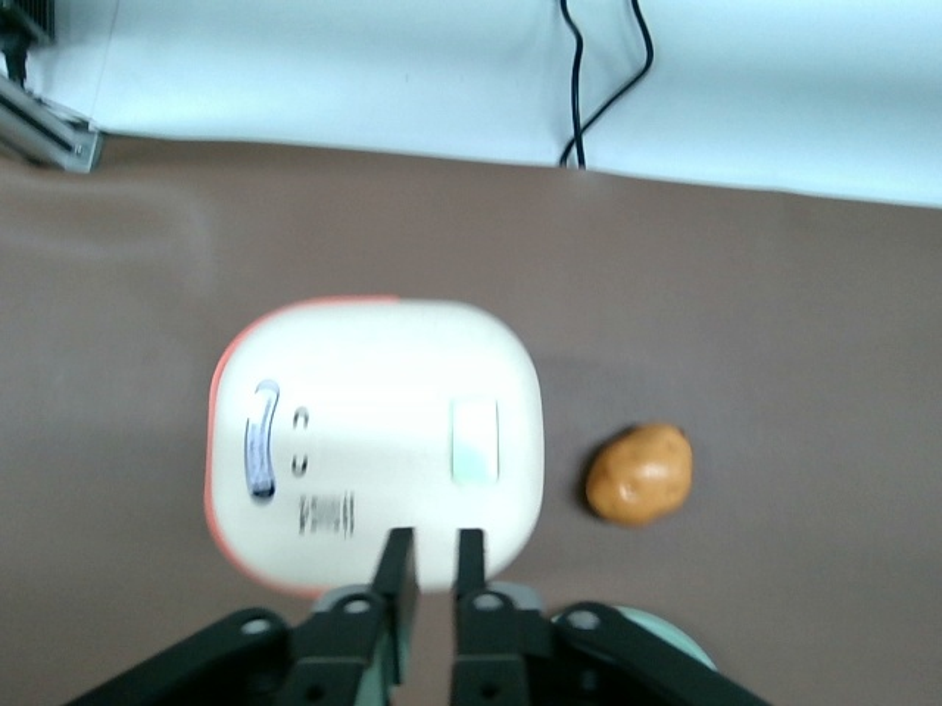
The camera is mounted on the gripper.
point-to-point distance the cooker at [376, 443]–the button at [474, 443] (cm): 5.4
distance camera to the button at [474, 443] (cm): 31.0
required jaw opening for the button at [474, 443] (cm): 2.6
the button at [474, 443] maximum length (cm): 4.7
